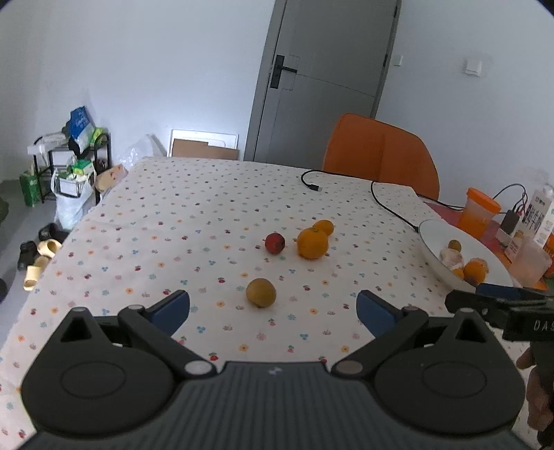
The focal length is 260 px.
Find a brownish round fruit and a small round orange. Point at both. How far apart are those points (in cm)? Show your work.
Brownish round fruit: at (260, 291), depth ≈ 22.8 cm
Small round orange: at (312, 242), depth ≈ 30.2 cm
Gap in the image plane ≈ 7.0 cm
Depth gap = 30.2 - 22.8 = 7.4 cm
Total distance = √(gap in the image plane² + depth gap²) = √(7.0² + 7.4²) = 10.2 cm
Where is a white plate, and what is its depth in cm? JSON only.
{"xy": [435, 233], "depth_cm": 40.2}
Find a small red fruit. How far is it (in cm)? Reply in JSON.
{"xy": [274, 241], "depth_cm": 29.9}
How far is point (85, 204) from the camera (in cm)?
128.2
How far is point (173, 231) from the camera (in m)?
0.303
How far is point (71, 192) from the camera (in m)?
1.198
